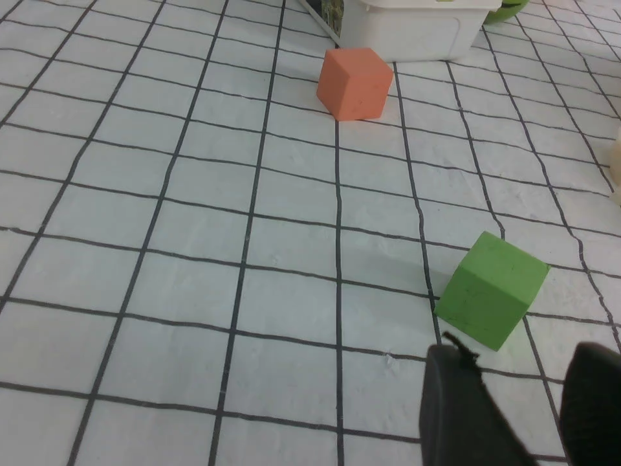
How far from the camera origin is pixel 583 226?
371mm

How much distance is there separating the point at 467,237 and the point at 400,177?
5.9 centimetres

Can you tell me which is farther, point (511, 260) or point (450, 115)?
point (450, 115)

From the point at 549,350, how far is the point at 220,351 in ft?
0.521

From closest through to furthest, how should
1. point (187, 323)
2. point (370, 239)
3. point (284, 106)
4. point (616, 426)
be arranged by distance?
point (616, 426), point (187, 323), point (370, 239), point (284, 106)

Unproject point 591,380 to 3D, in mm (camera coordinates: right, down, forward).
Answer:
(49, 26, 105)

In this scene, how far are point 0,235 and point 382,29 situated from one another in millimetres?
305

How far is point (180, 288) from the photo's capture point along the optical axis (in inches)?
10.35

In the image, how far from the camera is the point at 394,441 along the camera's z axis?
0.230m

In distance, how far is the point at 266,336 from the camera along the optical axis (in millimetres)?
254

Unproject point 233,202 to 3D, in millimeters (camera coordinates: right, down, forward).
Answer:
(-42, -16, 315)

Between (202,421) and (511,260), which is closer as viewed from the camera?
(202,421)

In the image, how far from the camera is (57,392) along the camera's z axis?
0.702ft

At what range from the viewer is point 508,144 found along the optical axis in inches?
16.75

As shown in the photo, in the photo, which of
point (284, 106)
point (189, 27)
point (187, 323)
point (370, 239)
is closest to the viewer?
point (187, 323)

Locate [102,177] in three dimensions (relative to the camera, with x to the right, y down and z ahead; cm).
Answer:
(-11.0, -3.0, 30.7)

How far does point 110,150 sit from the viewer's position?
0.325 m

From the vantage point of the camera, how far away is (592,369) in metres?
0.105

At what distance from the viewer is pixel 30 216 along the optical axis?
27.6 centimetres

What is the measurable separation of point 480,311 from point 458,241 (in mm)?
71

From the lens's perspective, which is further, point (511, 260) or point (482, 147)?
point (482, 147)

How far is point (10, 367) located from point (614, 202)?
0.372 meters

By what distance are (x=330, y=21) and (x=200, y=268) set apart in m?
0.281
